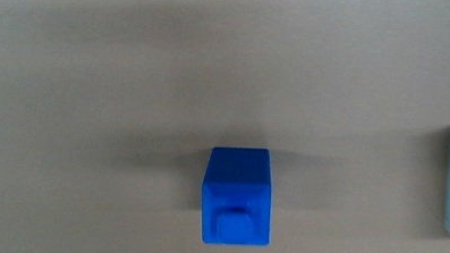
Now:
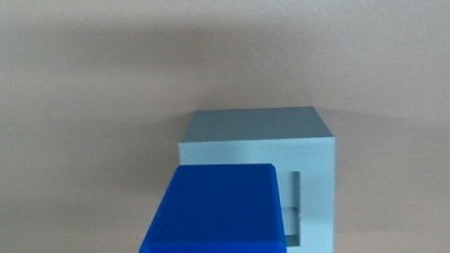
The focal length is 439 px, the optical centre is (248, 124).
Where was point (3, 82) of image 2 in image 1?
[273, 104]
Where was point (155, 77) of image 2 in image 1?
[419, 97]
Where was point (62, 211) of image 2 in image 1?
[313, 223]
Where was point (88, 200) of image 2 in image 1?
[339, 212]
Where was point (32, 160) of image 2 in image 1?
[291, 176]
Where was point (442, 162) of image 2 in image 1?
out of view
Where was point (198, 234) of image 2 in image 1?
moved
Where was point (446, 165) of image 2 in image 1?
out of view
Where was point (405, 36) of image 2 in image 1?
out of view
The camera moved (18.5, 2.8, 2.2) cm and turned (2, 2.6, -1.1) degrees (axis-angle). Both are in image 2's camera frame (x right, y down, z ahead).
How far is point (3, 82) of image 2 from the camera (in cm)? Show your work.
In image 1: (273, 104)
Lens distortion: small
Without the rotation = (273, 104) rotated by (-2, -2.6, 1.1) degrees = (253, 120)
Parallax in x = 253 - 3 = 250 px
Pixels from centre = 253 - 248 = 5 px
Depth = (focal length × move right - pixels from centre × move ahead) / parallax = (439 × 18.5 - 5 × 2.2) / 250 = (8121.5 - 11) / 250 = 8110.5 / 250 = 32.4 cm
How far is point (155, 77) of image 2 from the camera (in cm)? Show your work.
In image 1: (419, 97)
Lens distortion: small
Without the rotation = (419, 97) rotated by (-2, -2.6, 1.1) degrees = (397, 116)
Parallax in x = 397 - 155 = 242 px
Pixels from centre = 397 - 248 = 149 px
Depth = (focal length × move right - pixels from centre × move ahead) / parallax = (439 × 18.5 - 149 × 2.2) / 242 = (8121.5 - 327.8) / 242 = 7793.7 / 242 = 32.2 cm
